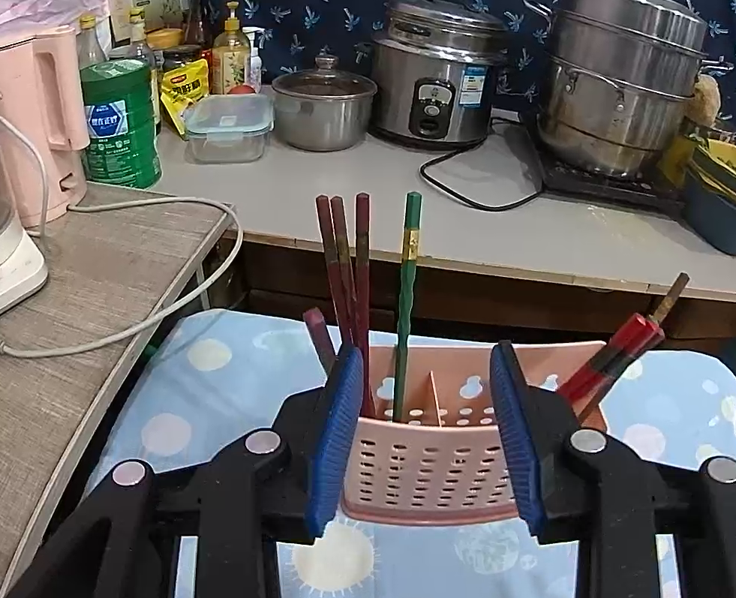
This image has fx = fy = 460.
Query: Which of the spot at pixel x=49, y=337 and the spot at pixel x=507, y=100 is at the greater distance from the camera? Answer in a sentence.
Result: Of the spot at pixel x=49, y=337 and the spot at pixel x=507, y=100, the camera is farther from the spot at pixel x=507, y=100.
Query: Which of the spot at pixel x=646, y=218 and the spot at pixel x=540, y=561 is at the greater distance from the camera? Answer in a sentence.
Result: Of the spot at pixel x=646, y=218 and the spot at pixel x=540, y=561, the camera is farther from the spot at pixel x=646, y=218.
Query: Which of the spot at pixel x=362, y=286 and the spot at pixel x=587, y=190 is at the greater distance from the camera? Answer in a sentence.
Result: Of the spot at pixel x=362, y=286 and the spot at pixel x=587, y=190, the camera is farther from the spot at pixel x=587, y=190.
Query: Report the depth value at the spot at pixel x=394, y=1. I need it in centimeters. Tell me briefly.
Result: The depth of the spot at pixel x=394, y=1 is 69.4 centimetres.
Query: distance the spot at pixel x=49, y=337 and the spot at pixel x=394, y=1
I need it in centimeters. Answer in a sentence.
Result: In the real scene, the spot at pixel x=49, y=337 and the spot at pixel x=394, y=1 are separated by 74.2 centimetres, point to point.
